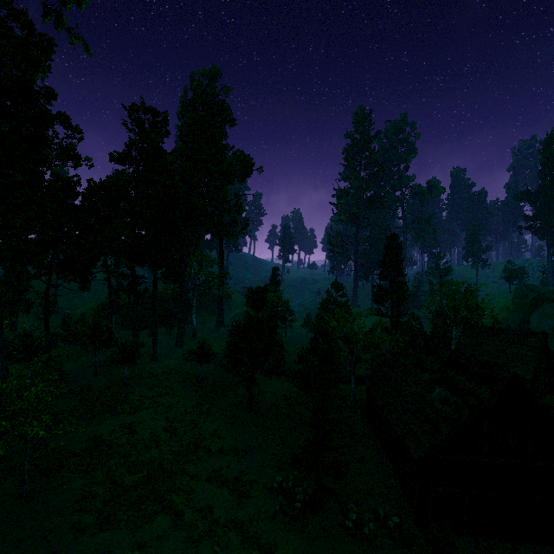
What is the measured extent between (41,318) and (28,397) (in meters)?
46.2

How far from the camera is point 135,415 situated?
23125 mm

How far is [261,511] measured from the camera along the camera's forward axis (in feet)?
48.8

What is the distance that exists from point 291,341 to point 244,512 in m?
42.1

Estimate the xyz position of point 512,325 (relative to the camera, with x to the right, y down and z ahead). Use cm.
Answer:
(5040, 1049, 5941)

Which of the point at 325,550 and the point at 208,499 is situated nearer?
the point at 325,550

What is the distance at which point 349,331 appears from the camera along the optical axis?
27.7 metres

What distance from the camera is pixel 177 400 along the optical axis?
87.9 ft

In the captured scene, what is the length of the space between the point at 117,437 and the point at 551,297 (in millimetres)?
78804

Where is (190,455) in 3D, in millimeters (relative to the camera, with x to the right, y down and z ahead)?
(-5961, 12372, 19172)

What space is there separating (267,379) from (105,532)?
23971mm

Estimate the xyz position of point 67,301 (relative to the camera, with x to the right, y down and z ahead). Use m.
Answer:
(-50.38, 5.94, 66.75)

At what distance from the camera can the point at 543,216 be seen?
77188 mm

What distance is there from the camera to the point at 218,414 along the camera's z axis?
24.0m

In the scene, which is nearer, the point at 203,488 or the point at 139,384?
the point at 203,488

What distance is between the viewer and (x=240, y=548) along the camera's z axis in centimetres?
1274

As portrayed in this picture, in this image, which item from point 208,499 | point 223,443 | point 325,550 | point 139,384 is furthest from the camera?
point 139,384

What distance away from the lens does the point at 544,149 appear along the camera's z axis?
76.7m

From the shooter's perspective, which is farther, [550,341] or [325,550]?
[550,341]

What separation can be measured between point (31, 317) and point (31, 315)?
2.25ft

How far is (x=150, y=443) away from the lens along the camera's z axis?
19.3 m

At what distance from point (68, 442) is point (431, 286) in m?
45.9

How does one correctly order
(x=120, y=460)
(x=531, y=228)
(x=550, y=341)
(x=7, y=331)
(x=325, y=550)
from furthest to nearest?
(x=531, y=228), (x=550, y=341), (x=7, y=331), (x=120, y=460), (x=325, y=550)
